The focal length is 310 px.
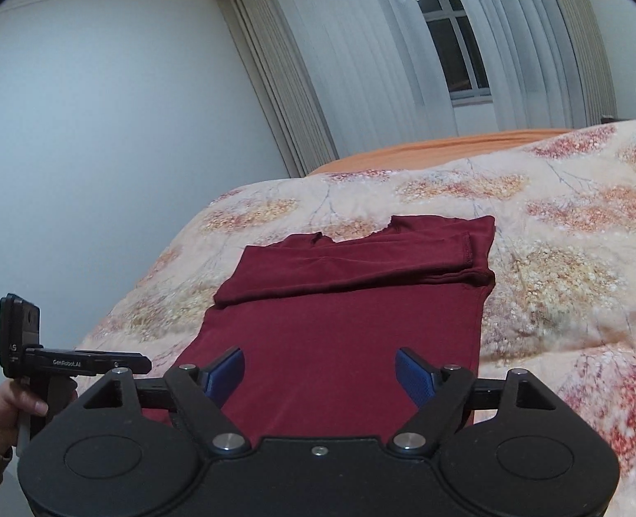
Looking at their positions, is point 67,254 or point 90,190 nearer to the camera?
point 67,254

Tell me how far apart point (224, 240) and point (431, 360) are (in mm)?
592

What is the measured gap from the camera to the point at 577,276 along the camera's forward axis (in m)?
0.263

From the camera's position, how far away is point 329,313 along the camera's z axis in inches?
15.18

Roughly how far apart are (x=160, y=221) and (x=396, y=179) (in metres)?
1.488

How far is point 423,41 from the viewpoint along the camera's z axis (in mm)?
1911

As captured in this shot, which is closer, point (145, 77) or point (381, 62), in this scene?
point (145, 77)

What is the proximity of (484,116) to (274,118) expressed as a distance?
6.125 ft

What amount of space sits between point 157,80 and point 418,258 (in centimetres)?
210.3

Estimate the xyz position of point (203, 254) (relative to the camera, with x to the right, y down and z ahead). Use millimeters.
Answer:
(-283, -13, 726)

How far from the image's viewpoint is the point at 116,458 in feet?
0.134

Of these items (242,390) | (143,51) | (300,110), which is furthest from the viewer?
(300,110)

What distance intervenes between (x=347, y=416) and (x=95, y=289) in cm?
151.1

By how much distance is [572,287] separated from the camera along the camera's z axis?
0.256m

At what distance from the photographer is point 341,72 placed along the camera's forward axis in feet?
7.591

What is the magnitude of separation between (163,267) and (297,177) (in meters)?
2.361

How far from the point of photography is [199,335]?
450 millimetres

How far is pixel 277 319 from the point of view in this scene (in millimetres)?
415

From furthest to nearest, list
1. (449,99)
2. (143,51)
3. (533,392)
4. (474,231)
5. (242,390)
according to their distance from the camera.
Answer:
(449,99), (143,51), (474,231), (242,390), (533,392)

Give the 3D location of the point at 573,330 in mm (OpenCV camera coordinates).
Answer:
(263, 69, 229)

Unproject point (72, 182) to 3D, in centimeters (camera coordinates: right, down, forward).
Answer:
(-122.4, -40.5, 114.7)

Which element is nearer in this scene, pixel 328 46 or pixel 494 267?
pixel 494 267

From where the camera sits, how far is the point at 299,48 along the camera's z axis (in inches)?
90.48
